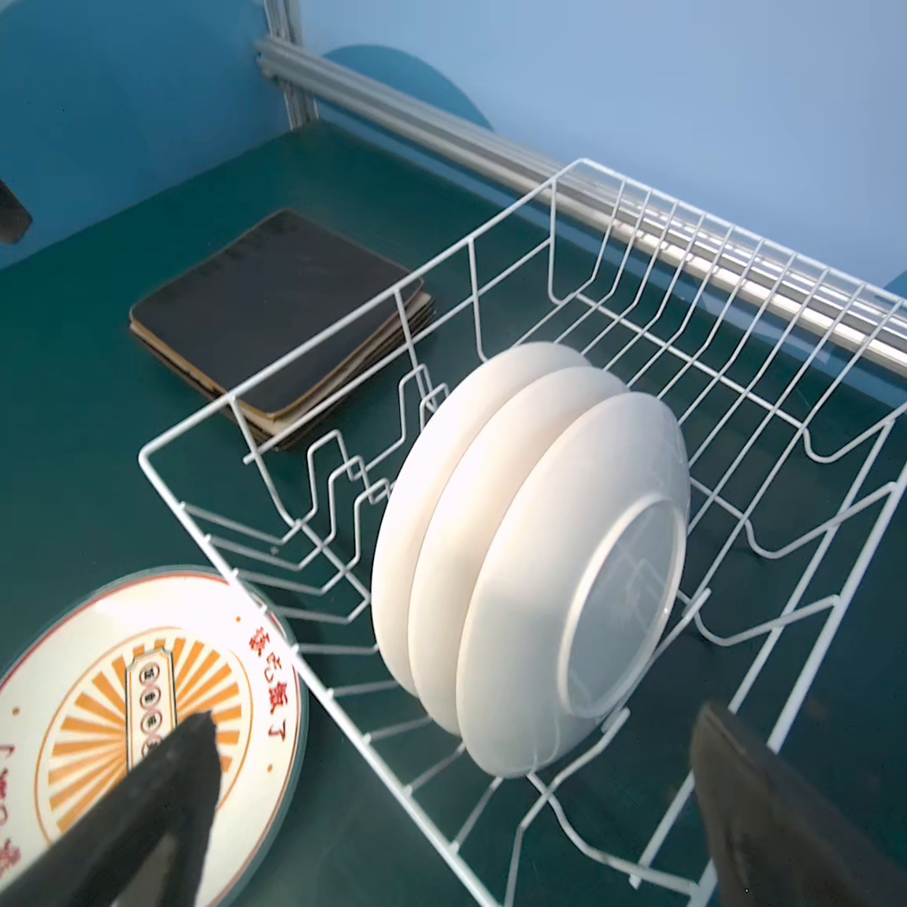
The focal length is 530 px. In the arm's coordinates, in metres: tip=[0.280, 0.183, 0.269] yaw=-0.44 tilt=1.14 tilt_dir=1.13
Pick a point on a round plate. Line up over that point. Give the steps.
Round plate: pixel (164, 651)
Going straight down, the gripper lands at: (440, 828)
Offset right in the image ≈ -0.185 m
Offset up in the image ≈ 0.097 m
Image right, in the arm's axes = (cos(yaw), sin(yaw)) = (cos(-0.44), sin(-0.44)) = (0.905, -0.426)
Image up, in the arm's axes = (-sin(yaw), cos(yaw)) = (0.426, 0.905)
Move = offset right × image right + offset up × image up = -0.185 × (0.905, -0.426) + 0.097 × (0.426, 0.905) = (-0.126, 0.167) m
Target = tip + move = (0.280, 0.183) + (-0.126, 0.167) = (0.154, 0.350) m
Length of the move = √((-0.126)² + 0.167²) = 0.209 m
Already lined up (within 0.02 m)? 0.209 ≥ 0.02, so no
